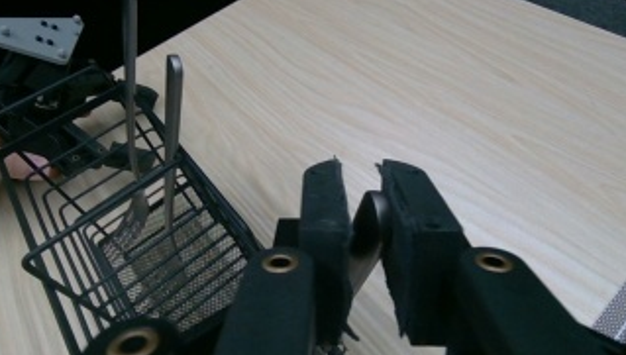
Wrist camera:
- How far from the spot at (585, 318) is the basket at pixel (154, 246) (millimeters)?
= 300
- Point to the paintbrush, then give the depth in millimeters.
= no paintbrush in view
